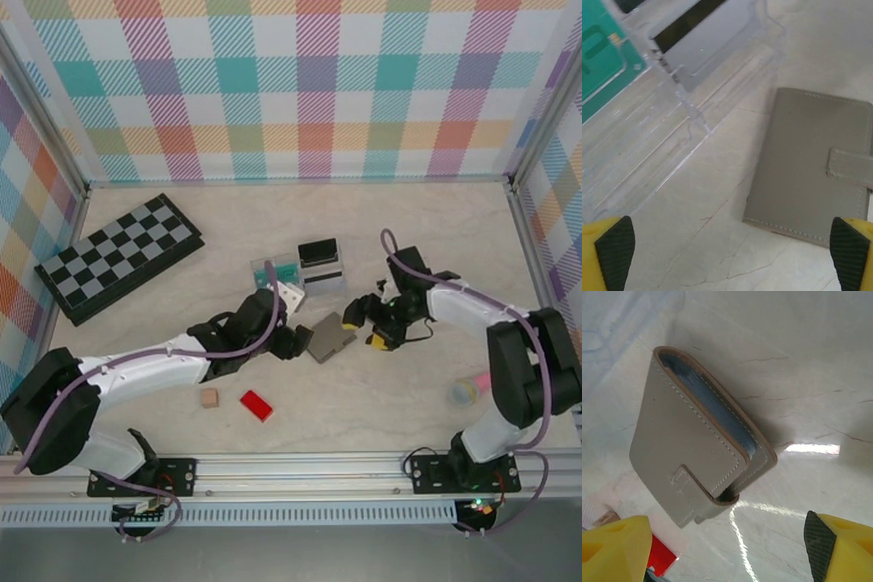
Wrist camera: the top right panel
Lining the jaws up with the silver card at pixel (x=710, y=26) requires a translation of 1 cm to the left and 5 cm up.
Centering the tool tip on the card holder at pixel (x=814, y=164) calls for a sideways translation of 6 cm to the right.
The forward offset of the card holder at pixel (x=814, y=164) from the gripper's fingertips along the gripper's axis is 9 cm.
Projected onto the approach axis, the distance from the fingertips to the silver card at pixel (x=710, y=26) comes to 14 cm.
